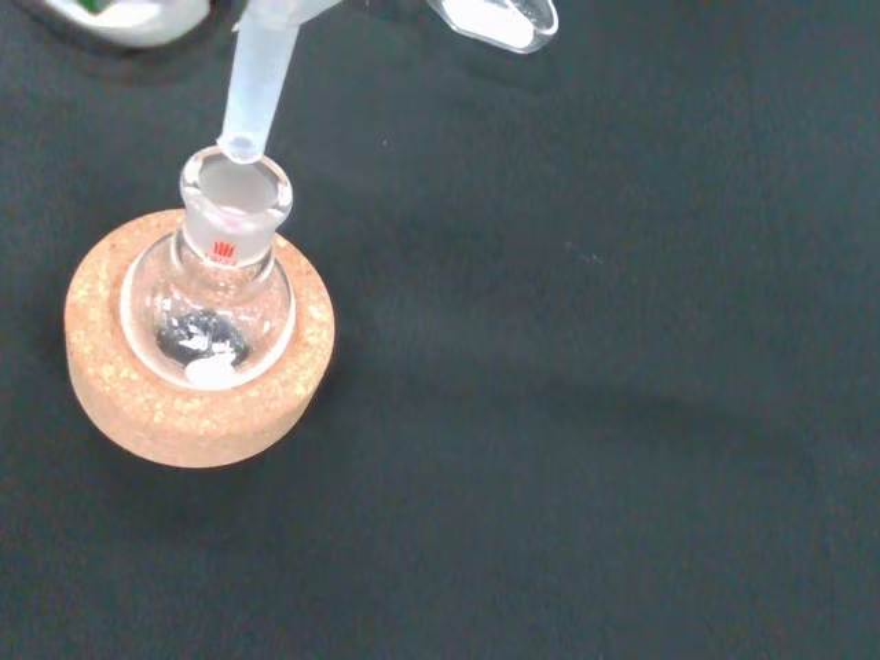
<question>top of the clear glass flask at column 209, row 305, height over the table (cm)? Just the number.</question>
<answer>9.0</answer>
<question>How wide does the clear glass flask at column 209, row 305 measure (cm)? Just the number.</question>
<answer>4.3</answer>
